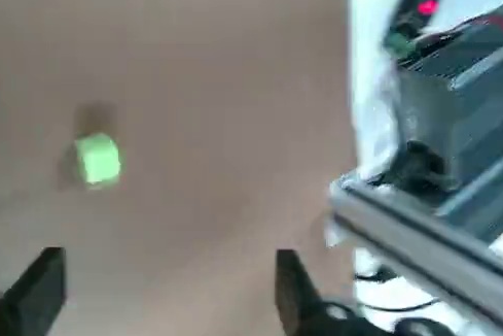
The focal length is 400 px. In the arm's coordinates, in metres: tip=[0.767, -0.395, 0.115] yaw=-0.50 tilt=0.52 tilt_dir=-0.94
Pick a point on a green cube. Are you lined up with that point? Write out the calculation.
Green cube: pixel (98, 160)
Going straight down, the gripper lands at: (106, 164)
Gap right in the picture ≈ -0.004 m
Gap up in the picture ≈ 0.003 m
Picture right, in the arm's axes = (cos(yaw), sin(yaw)) = (cos(-0.50), sin(-0.50)) = (0.878, -0.479)
Picture up, in the arm's axes = (-sin(yaw), cos(yaw)) = (0.479, 0.878)
Move = gap right × picture right + gap up × picture up = -0.004 × (0.878, -0.479) + 0.003 × (0.479, 0.878) = (-0.002, 0.005) m
Goal = tip + move = (0.767, -0.395) + (-0.002, 0.005) = (0.765, -0.390) m
Length of the move = √((-0.002)² + 0.005²) = 0.005 m
Lined up (within 0.02 m)? 0.005 < 0.02, so yes
